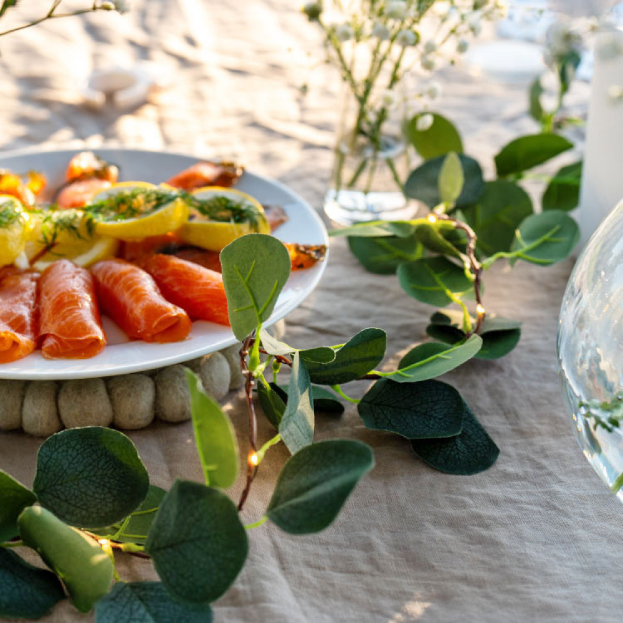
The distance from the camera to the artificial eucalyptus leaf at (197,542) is 50.4 cm.
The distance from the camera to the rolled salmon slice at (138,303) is 64.9 cm.
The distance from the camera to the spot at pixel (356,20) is 80.6 cm.
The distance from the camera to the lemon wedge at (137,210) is 72.0 cm.
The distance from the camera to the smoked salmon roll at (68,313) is 63.7 cm.
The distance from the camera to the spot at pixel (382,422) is 62.5 cm.
